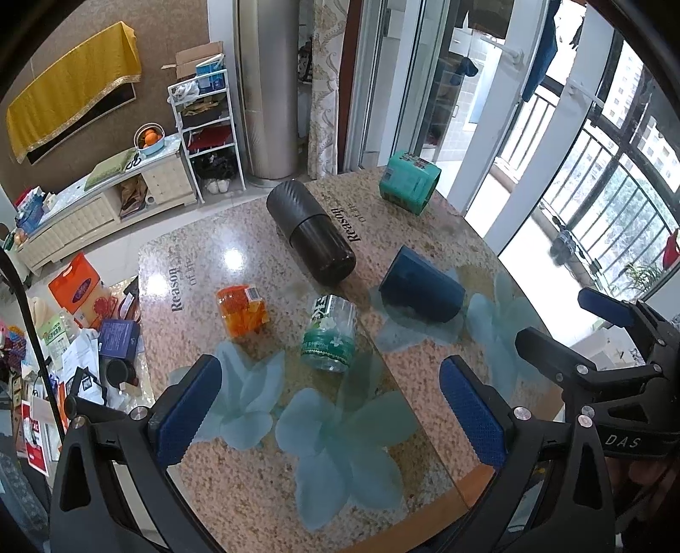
Tell me the distance between the camera and pixel 485,121. (in cm) Reply in plain English. Pixel 485,121 lies at roughly 60.9 cm from the camera.
Where in the image do you see any table, and how far from the camera (in cm)? (Use "absent" if it's out of view.) 232,257, 41.0 cm
